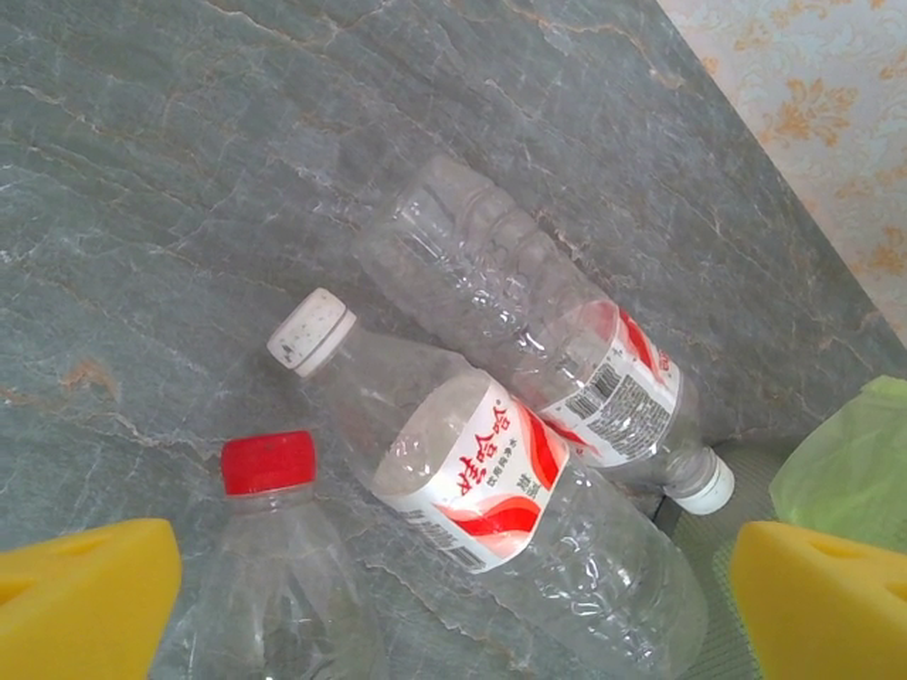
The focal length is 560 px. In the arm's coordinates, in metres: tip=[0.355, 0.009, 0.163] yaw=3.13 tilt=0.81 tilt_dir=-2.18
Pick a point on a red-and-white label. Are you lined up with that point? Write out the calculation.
Red-and-white label: at (479, 509)
Going straight down, the gripper lands at: (288, 499)
Error right in the image ≈ 0.064 m
Error up in the image ≈ -0.005 m
Image right, in the arm's axes = (cos(yaw), sin(yaw)) = (cos(3.13), sin(3.13)) = (-1.000, 0.012)
Image up, in the arm's axes = (-sin(yaw), cos(yaw)) = (-0.012, -1.000)
Move = error right × image right + error up × image up = 0.064 × (-1.000, 0.012) + (-0.005) × (-0.012, -1.000) = (-0.064, 0.006) m
Target = tip + move = (0.355, 0.009) + (-0.064, 0.006) = (0.291, 0.015) m
Distance to move = √((-0.064)² + 0.006²) = 0.064 m
Lined up (within 0.02 m)? 0.064 ≥ 0.02, so no
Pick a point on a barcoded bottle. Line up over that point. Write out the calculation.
Barcoded bottle: at (471, 468)
Going straight down, the gripper lands at: (288, 499)
Error right in the image ≈ 0.060 m
Error up in the image ≈ 0.010 m
Image right, in the arm's axes = (cos(yaw), sin(yaw)) = (cos(3.13), sin(3.13)) = (-1.000, 0.012)
Image up, in the arm's axes = (-sin(yaw), cos(yaw)) = (-0.012, -1.000)
Move = error right × image right + error up × image up = 0.060 × (-1.000, 0.012) + 0.010 × (-0.012, -1.000) = (-0.060, -0.009) m
Target = tip + move = (0.355, 0.009) + (-0.060, -0.009) = (0.295, 0.000) m
Distance to move = √((-0.060)² + (-0.009)²) = 0.061 m
Lined up to begin with (within 0.02 m)? 0.061 ≥ 0.02, so no
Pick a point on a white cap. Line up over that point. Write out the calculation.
White cap: at (306, 339)
Going straight down, the gripper lands at: (288, 499)
Error right in the image ≈ 0.002 m
Error up in the image ≈ 0.055 m
Image right, in the arm's axes = (cos(yaw), sin(yaw)) = (cos(3.13), sin(3.13)) = (-1.000, 0.012)
Image up, in the arm's axes = (-sin(yaw), cos(yaw)) = (-0.012, -1.000)
Move = error right × image right + error up × image up = 0.002 × (-1.000, 0.012) + 0.055 × (-0.012, -1.000) = (-0.003, -0.055) m
Target = tip + move = (0.355, 0.009) + (-0.003, -0.055) = (0.352, -0.046) m
Distance to move = √((-0.003)² + (-0.055)²) = 0.055 m
Lined up to begin with (within 0.02 m)? 0.055 ≥ 0.02, so no
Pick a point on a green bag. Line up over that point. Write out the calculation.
Green bag: at (839, 485)
Going straight down, the gripper lands at: (288, 499)
Error right in the image ≈ 0.208 m
Error up in the image ≈ 0.000 m
Image right, in the arm's axes = (cos(yaw), sin(yaw)) = (cos(3.13), sin(3.13)) = (-1.000, 0.012)
Image up, in the arm's axes = (-sin(yaw), cos(yaw)) = (-0.012, -1.000)
Move = error right × image right + error up × image up = 0.208 × (-1.000, 0.012) + 0.000 × (-0.012, -1.000) = (-0.208, 0.002) m
Target = tip + move = (0.355, 0.009) + (-0.208, 0.002) = (0.147, 0.011) m
Distance to move = √((-0.208)² + 0.002²) = 0.208 m
Lined up to begin with (within 0.02 m)? 0.208 ≥ 0.02, so no
